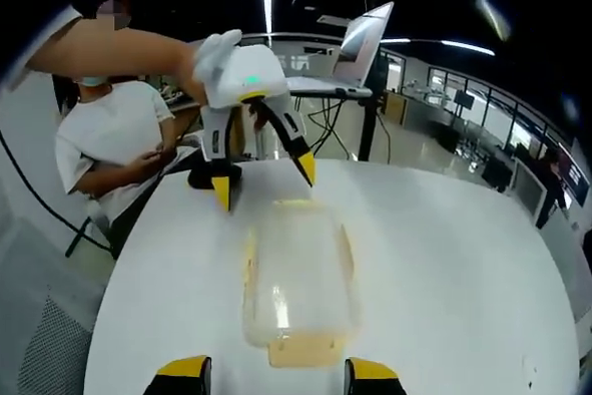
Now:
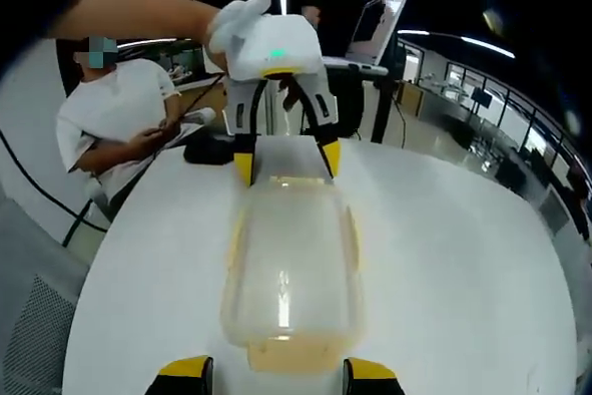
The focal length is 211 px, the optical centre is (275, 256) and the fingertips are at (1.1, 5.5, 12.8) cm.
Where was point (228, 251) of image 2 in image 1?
[244, 267]
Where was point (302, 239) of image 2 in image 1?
[304, 253]
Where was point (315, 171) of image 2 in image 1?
[307, 193]
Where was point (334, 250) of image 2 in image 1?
[331, 261]
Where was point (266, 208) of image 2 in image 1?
[271, 227]
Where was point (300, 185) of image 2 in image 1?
[299, 207]
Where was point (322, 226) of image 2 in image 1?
[320, 241]
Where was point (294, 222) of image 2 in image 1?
[297, 239]
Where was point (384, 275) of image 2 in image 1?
[376, 279]
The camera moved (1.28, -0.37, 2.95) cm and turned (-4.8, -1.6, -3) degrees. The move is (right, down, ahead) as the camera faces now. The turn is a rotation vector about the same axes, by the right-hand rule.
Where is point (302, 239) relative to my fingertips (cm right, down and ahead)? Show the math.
Same point in image 1: (304, 253)
Lens distortion: small
Corrected for the turn = (304, 253) rotated by (4.8, 1.6, 3) degrees = (311, 237)
Parallax in x = 311 − 302 = 9 px, too small to triangulate
Depth by eye ≈ 19.8 cm
Right of the camera = (x − centre x) × depth / focal length = (302 − 275) × 19.8 / 211 = 2.5 cm
Down from the camera = (y − centre y) × depth / focal length = (239 − 256) × 19.8 / 211 = -1.6 cm
Offset = (right, down, depth) − fingertips = (2.5, -1.6, 19.8) − (1.1, 5.5, 12.8) = (1.4, -7.1, 7.0) cm
Would the fingertips close on that exact spot? no
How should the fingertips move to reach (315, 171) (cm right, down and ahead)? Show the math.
Same point in image 1: (307, 193)
Lens distortion: small
Corrected for the turn = (307, 193) rotated by (4.8, 1.6, 3) degrees = (318, 175)
Parallax in y = 175 − 171 = 4 px, too small to triangulate
Depth by eye ≈ 26.3 cm
Right of the camera ≈ 5.3 cm
Down from the camera ≈ -11.3 cm
Offset = (right, down, depth) − fingertips = (5.3, -11.3, 26.3) − (1.1, 5.5, 12.8) = (4.2, -16.8, 13.5) cm
Would the fingertips close on that exact spot? no
